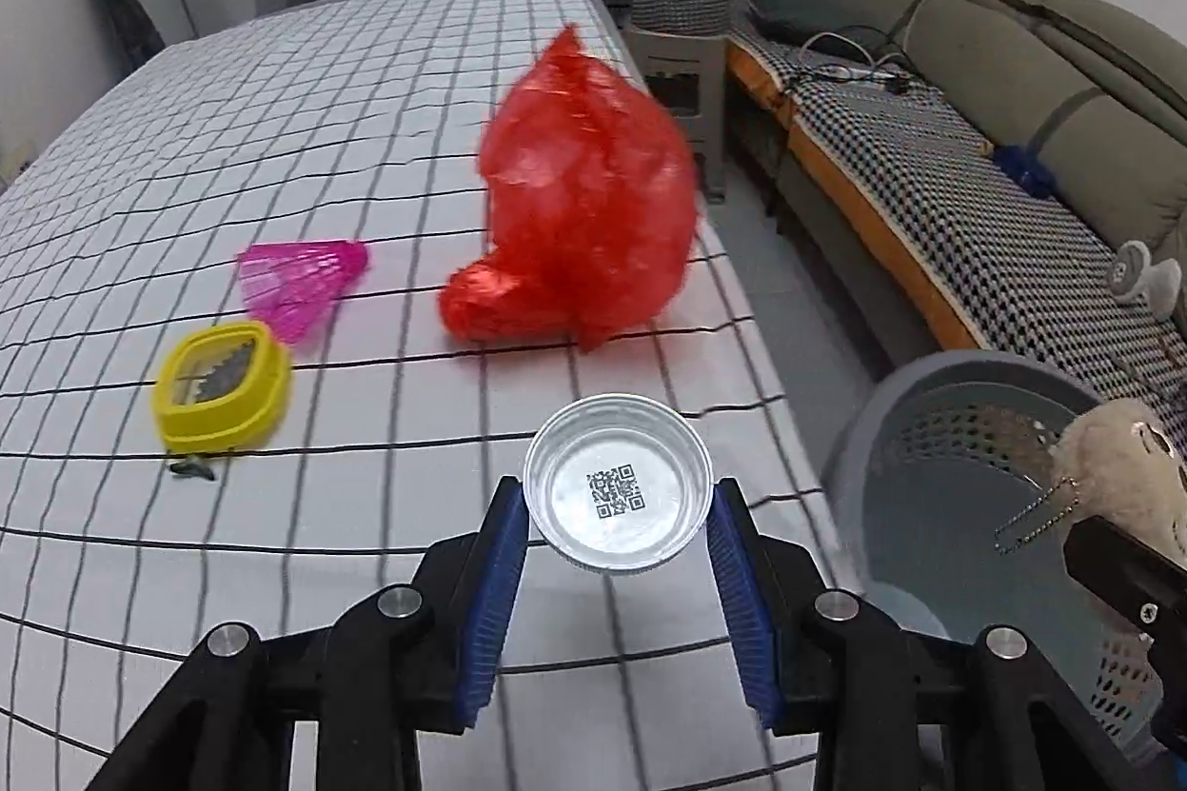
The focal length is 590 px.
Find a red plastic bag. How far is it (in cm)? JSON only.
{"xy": [583, 163], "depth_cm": 20.0}
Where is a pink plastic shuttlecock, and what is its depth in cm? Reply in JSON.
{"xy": [292, 283], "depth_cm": 23.7}
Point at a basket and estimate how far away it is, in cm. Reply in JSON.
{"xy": [948, 450], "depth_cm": 34.6}
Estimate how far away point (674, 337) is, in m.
0.265
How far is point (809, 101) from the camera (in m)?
1.220
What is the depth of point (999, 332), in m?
0.743
